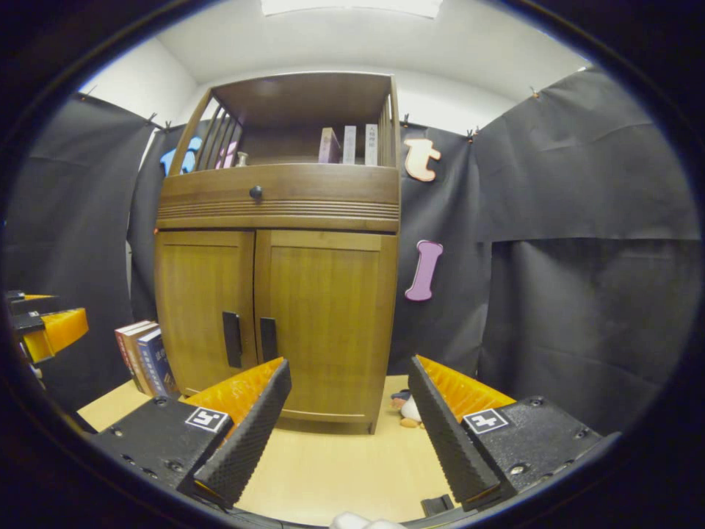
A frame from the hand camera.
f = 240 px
Input: camera to the spot at pixel (x=186, y=135) distance pls
I need it in mm. Return JSON.
Output: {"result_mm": 310}
Input: Of the spot at pixel (x=469, y=390) and the shoe cabinet at (x=279, y=242), is the latter farther from the camera? Return JSON.
Output: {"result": true}
Input: Please verify whether the lens is less than 1000mm from the spot at pixel (x=262, y=156). Return JSON.
Output: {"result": true}
Input: What's the camera's distance to the spot at pixel (x=249, y=256) in mm? Return JSON.
Output: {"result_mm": 310}
Input: Is the spot at pixel (x=446, y=186) less than 1000mm away from where the picture was taken? Return JSON.
Output: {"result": true}
Input: How far away does the spot at pixel (x=248, y=349) sit from the point where this was shot in mm? Return JSON.
Output: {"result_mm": 317}
